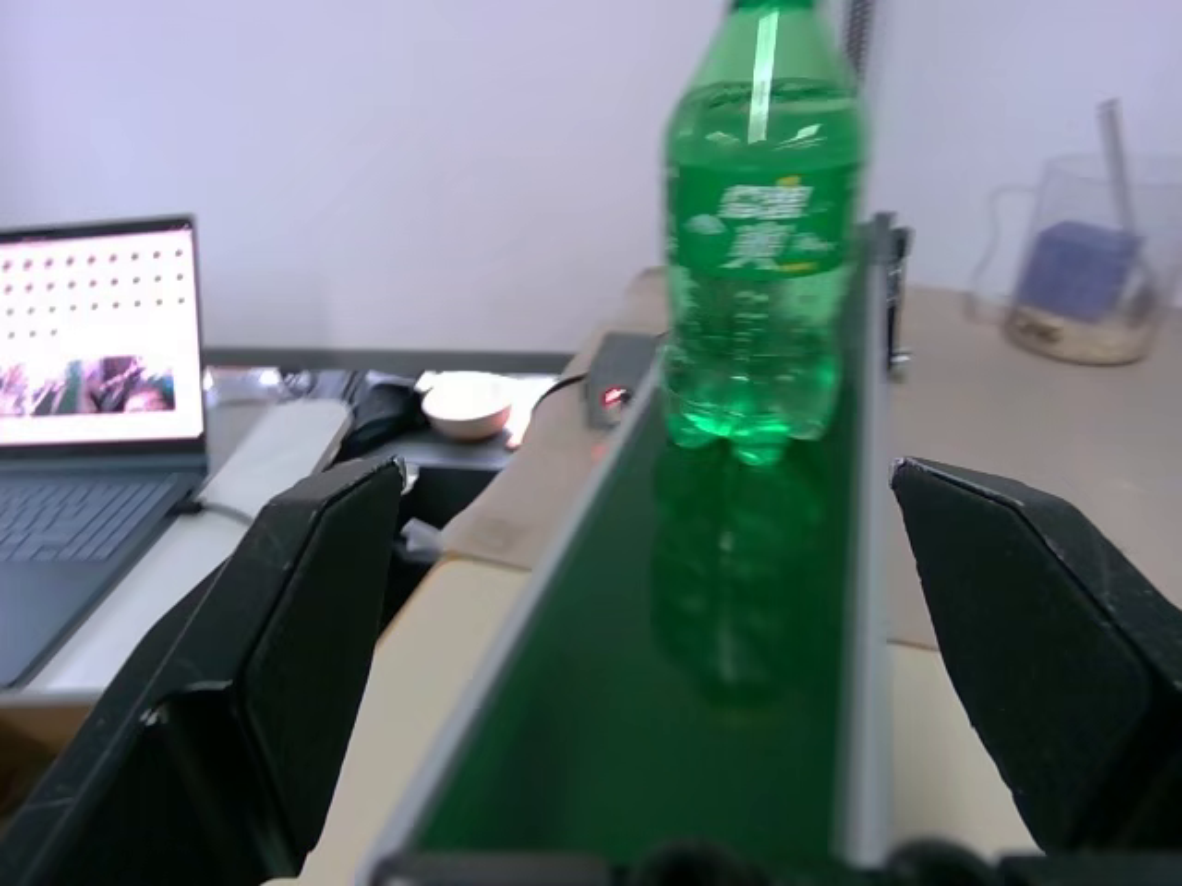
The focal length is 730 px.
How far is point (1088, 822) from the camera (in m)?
0.065
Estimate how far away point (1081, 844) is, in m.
0.065
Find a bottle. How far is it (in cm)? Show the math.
Pixel: (765, 130)
Opposite edges: (667, 230), (852, 233)
Size in pixels = √((852 − 667)² + (233 − 230)²) = 185 px
True size ≈ 5.7 cm
Depth = focal length × true size ÷ size in pixels = 730 × 5.7 ÷ 185 = 22.5 cm
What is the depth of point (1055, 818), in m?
0.069
